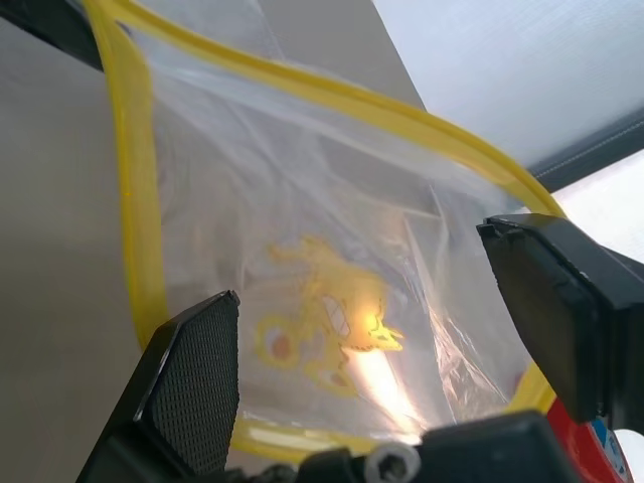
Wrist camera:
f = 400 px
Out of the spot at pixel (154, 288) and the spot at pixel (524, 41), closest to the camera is the spot at pixel (154, 288).
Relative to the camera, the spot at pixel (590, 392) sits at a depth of 6.4 cm.
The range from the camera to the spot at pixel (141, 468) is 6.1 cm.
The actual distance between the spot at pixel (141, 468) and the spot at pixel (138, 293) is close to 4.9 cm.
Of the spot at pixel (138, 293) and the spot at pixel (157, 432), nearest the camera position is the spot at pixel (157, 432).
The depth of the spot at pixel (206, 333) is 8.9 cm.
